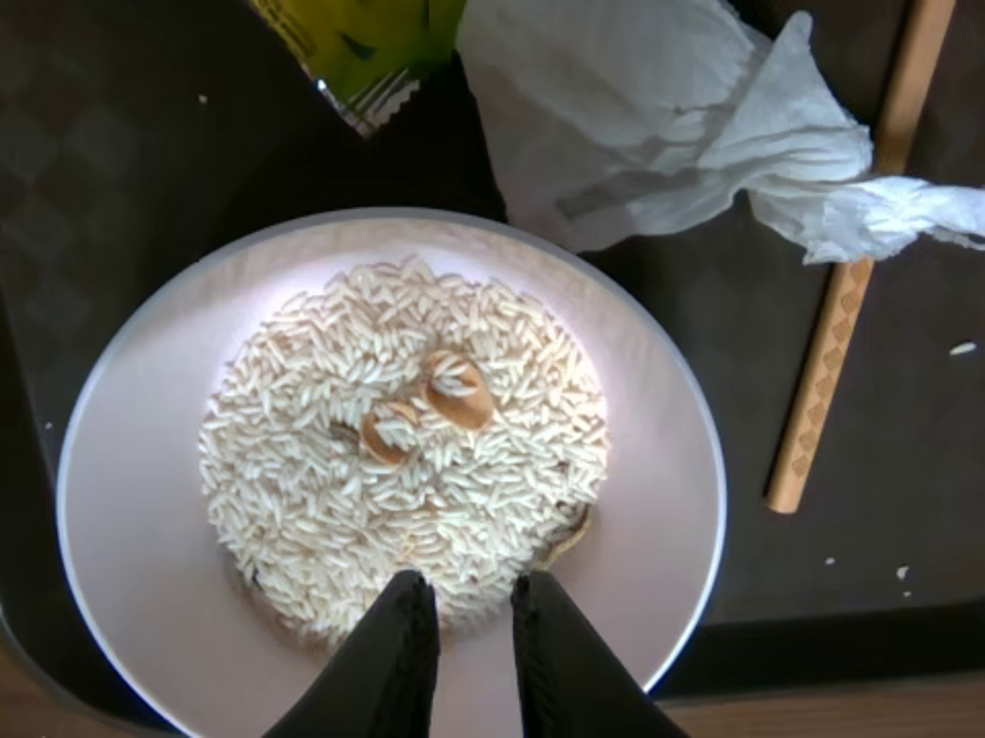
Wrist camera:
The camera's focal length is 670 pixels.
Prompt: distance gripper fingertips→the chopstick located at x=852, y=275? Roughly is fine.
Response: Approximately 5 inches.

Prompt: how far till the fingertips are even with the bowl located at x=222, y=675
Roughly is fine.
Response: Approximately 1 inch.

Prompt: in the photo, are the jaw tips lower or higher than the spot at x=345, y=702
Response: The jaw tips are higher in the photo.

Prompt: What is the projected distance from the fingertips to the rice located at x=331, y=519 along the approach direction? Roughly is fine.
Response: Approximately 2 inches.

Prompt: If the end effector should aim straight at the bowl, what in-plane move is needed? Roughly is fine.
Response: Left by 2 inches and down by 2 inches.

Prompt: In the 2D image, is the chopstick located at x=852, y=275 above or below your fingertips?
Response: The chopstick located at x=852, y=275 appears above the fingertips in the 2D image.

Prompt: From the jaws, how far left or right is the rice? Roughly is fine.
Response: Left by 1 inch.

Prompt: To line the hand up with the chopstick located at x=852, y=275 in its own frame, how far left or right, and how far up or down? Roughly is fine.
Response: The gripper should go 4 inches right and 1 inch up.

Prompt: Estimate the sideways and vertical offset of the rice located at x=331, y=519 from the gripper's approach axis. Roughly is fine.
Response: The in-plane displacement from the gripper axis to the rice located at x=331, y=519 amounts to 1 inch left and 1 inch down.

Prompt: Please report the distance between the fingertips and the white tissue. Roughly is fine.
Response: Approximately 4 inches.

